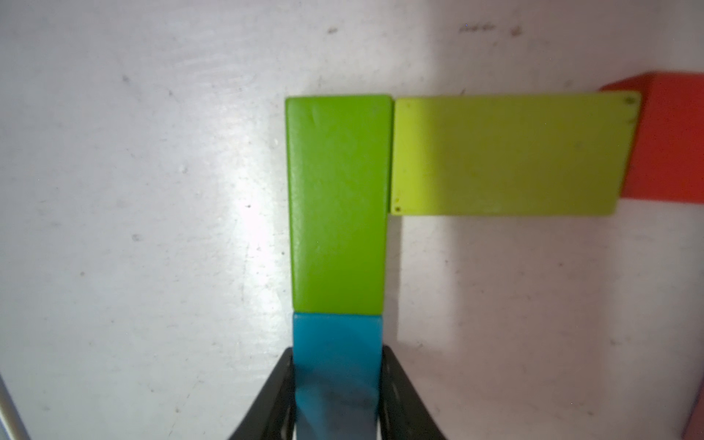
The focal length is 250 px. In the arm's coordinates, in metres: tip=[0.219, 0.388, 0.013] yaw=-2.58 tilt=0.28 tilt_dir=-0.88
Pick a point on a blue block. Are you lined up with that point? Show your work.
Blue block: pixel (338, 332)
Spot straight below the gripper: (343, 360)
Error right in the image ~ -0.002 m
Error up in the image ~ 0.020 m
Image right, in the arm's axes = (cos(yaw), sin(yaw)) = (cos(-2.58), sin(-2.58)) = (-0.846, -0.533)
Image up, in the arm's axes = (-sin(yaw), cos(yaw)) = (0.533, -0.846)
Move = error right * image right + error up * image up = -0.002 * (-0.846, -0.533) + 0.020 * (0.533, -0.846) = (0.012, -0.016) m
New position = tip + move = (0.219, 0.388) + (0.012, -0.016) = (0.231, 0.372) m
Length of the move = sqrt(0.012**2 + (-0.016)**2) = 0.02000 m
Lined up (within 0.02 m)? 0.02000 >= 0.02, so no
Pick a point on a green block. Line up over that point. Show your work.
Green block: pixel (340, 202)
Spot straight below the gripper: (343, 360)
Error right in the image ~ -0.001 m
Error up in the image ~ 0.059 m
Image right, in the arm's axes = (cos(yaw), sin(yaw)) = (cos(-2.58), sin(-2.58)) = (-0.846, -0.533)
Image up, in the arm's axes = (-sin(yaw), cos(yaw)) = (0.533, -0.846)
Move = error right * image right + error up * image up = -0.001 * (-0.846, -0.533) + 0.059 * (0.533, -0.846) = (0.032, -0.049) m
New position = tip + move = (0.219, 0.388) + (0.032, -0.049) = (0.251, 0.339) m
Length of the move = sqrt(0.032**2 + (-0.049)**2) = 0.059 m
Lined up before moving (within 0.02 m)? 0.059 >= 0.02, so no
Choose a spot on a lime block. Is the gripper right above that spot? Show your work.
Lime block: pixel (506, 153)
Spot straight below the gripper: (343, 360)
Error right in the image ~ 0.045 m
Error up in the image ~ 0.071 m
Image right, in the arm's axes = (cos(yaw), sin(yaw)) = (cos(-2.58), sin(-2.58)) = (-0.846, -0.533)
Image up, in the arm's axes = (-sin(yaw), cos(yaw)) = (0.533, -0.846)
Move = error right * image right + error up * image up = 0.045 * (-0.846, -0.533) + 0.071 * (0.533, -0.846) = (0.000, -0.084) m
New position = tip + move = (0.219, 0.388) + (0.000, -0.084) = (0.219, 0.304) m
Length of the move = sqrt(0.000**2 + (-0.084)**2) = 0.084 m
Lined up (within 0.02 m)? 0.084 >= 0.02, so no
